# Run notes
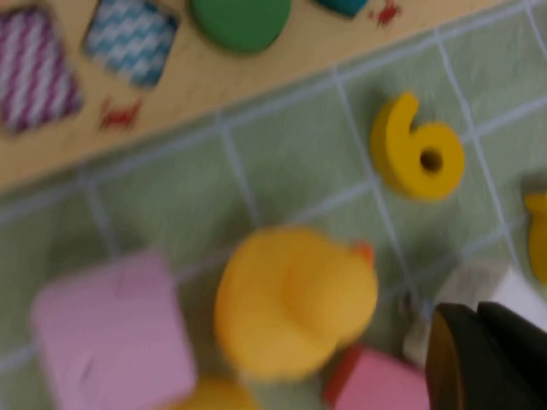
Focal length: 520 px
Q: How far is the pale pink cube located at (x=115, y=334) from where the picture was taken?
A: ~0.146 meters
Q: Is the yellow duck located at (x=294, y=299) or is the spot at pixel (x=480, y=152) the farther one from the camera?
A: The spot at pixel (x=480, y=152)
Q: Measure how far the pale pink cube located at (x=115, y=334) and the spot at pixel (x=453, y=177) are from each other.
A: ~0.139 meters
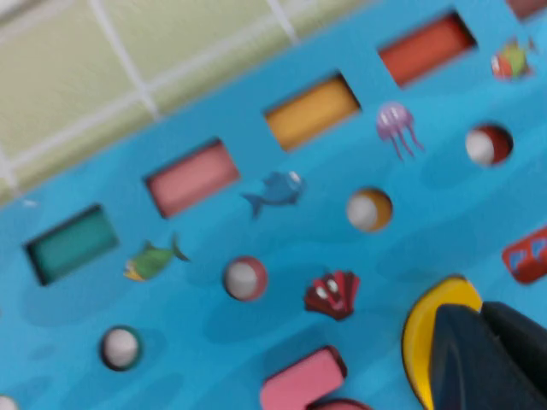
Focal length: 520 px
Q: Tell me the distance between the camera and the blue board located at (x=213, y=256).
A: ~0.142 meters
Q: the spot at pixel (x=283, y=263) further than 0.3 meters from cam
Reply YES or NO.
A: NO
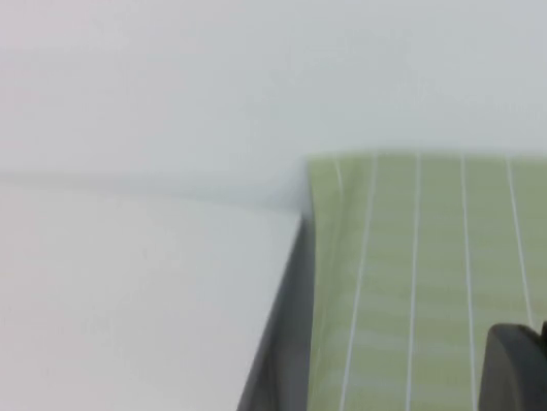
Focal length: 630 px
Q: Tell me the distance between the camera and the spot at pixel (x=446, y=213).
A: ~0.628 meters
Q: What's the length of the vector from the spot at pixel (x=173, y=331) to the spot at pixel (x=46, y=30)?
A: ~0.372 meters
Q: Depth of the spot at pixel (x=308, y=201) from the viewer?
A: ~0.788 meters
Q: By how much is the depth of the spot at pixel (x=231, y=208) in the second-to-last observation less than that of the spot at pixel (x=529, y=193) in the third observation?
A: 0.495 meters
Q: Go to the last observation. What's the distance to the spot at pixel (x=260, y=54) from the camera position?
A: ~0.685 meters
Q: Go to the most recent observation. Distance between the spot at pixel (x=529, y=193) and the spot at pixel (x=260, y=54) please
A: ~0.320 meters
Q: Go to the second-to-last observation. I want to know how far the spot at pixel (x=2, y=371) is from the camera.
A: ~0.141 meters
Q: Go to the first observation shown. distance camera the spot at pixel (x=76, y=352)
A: ~0.143 meters
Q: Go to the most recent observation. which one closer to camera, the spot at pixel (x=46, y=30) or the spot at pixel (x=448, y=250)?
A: The spot at pixel (x=448, y=250)
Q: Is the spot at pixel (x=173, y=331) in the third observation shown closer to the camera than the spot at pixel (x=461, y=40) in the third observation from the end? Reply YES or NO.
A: NO
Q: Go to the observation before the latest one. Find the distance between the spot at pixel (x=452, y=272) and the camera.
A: ~0.138 meters
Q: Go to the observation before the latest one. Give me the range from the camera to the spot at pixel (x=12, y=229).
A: ~0.147 meters
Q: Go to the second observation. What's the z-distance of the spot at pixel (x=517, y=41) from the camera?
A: ~0.148 meters
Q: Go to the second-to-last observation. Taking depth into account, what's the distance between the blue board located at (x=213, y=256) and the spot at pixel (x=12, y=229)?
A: ~0.057 meters
